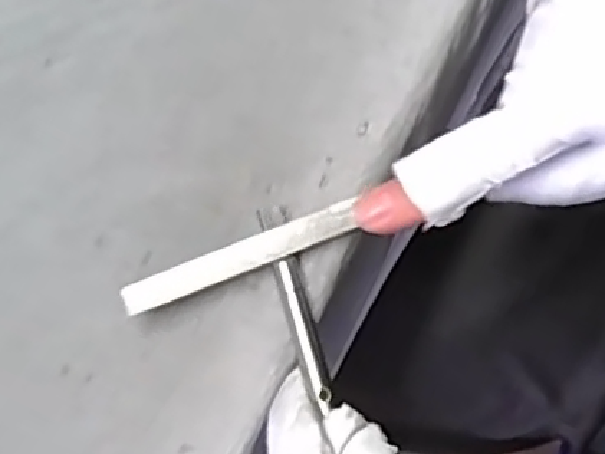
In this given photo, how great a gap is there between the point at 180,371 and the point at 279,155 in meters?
0.08

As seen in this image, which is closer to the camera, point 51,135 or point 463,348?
point 51,135

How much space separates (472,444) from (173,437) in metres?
0.23

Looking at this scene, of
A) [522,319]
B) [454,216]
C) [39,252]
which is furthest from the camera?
[522,319]

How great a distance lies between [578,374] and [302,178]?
196 mm

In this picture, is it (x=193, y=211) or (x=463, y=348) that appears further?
(x=463, y=348)

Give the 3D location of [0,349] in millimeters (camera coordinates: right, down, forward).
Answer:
(-95, 39, 270)

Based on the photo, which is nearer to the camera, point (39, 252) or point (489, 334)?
point (39, 252)

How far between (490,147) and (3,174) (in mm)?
159

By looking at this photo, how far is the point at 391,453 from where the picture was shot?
0.799ft

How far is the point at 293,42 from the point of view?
28.1 centimetres

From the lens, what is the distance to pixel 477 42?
0.29m

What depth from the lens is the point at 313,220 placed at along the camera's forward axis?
258mm

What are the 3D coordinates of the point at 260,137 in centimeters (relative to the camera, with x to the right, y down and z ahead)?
(-1.4, -3.0, 27.6)

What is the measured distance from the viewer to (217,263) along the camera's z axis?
25.6 centimetres

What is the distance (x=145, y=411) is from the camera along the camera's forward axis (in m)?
0.26

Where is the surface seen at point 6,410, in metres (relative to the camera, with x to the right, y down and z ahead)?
(-0.092, 0.057, 0.266)

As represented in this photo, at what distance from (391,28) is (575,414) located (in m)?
0.23

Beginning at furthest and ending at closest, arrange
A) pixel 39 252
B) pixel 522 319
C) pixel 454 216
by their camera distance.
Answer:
pixel 522 319 > pixel 39 252 > pixel 454 216

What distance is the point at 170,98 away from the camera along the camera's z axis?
0.927ft

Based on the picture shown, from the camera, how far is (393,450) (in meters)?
0.24

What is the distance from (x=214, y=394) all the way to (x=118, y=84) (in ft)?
0.36

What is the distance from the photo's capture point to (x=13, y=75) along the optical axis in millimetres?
290
